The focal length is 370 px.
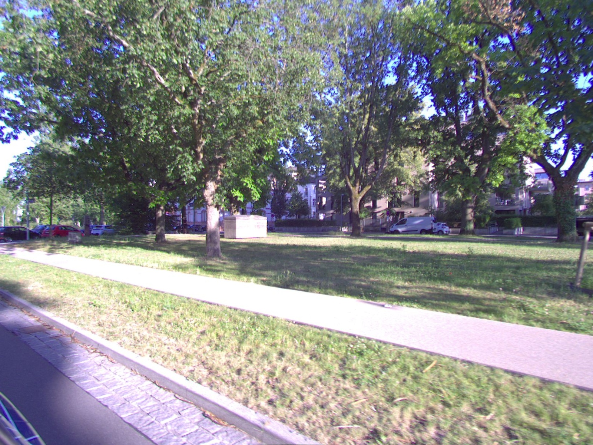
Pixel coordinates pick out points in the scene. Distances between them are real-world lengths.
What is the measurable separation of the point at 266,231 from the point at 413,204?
3284cm

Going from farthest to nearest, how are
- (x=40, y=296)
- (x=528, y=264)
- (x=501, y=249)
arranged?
(x=501, y=249)
(x=528, y=264)
(x=40, y=296)

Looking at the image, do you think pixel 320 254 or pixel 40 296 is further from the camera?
pixel 320 254

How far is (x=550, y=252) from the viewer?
13085 mm

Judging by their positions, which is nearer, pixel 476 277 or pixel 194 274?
pixel 476 277

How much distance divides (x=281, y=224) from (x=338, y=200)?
14270 millimetres

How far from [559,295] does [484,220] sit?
40.3 m

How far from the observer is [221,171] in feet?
42.1

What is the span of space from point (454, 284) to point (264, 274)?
424 centimetres

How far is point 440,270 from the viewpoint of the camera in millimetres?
8728

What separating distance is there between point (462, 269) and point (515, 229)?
122ft

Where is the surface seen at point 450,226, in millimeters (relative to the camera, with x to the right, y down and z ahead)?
(20555, 537, 49283)

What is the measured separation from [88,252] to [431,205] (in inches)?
1681

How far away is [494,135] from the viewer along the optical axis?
3150 cm

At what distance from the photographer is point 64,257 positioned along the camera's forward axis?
49.8ft

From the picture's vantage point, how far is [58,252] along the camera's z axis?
57.7 ft

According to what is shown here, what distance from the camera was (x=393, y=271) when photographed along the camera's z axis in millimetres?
8689

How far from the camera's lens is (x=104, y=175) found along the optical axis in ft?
63.0

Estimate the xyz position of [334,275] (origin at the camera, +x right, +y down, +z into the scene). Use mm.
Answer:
(880, 1178, 8476)

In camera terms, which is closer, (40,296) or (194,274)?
(40,296)

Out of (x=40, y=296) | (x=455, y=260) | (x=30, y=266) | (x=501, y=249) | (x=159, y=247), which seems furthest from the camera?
(x=159, y=247)

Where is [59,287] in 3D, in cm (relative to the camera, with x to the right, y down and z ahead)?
(-528, 142, 822)

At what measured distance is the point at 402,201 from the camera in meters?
52.3
